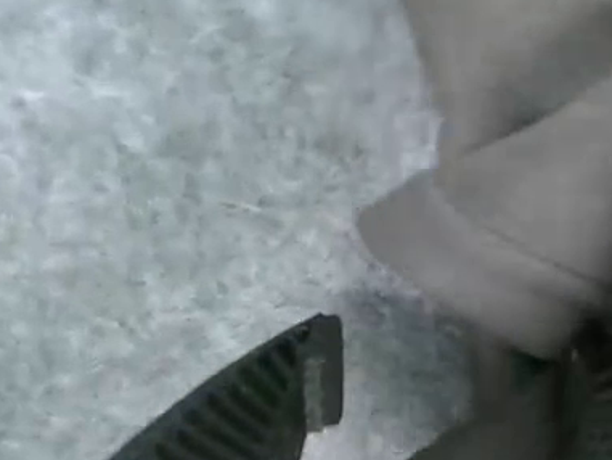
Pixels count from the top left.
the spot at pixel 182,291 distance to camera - 12.6 cm
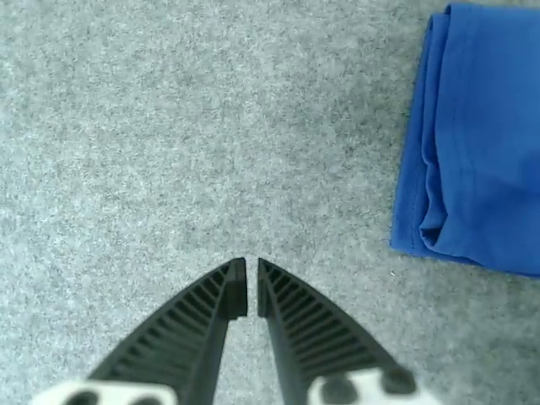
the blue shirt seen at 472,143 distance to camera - 20.8 cm
